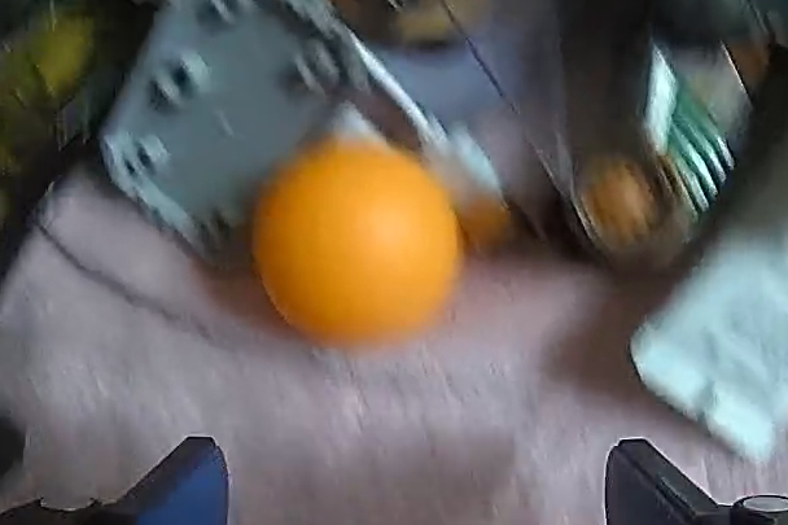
Operator: pos of the orange ball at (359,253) relative to cam, x right, y down, z forward, in centimetres
Robot: (-1.0, 0.4, 17.5)
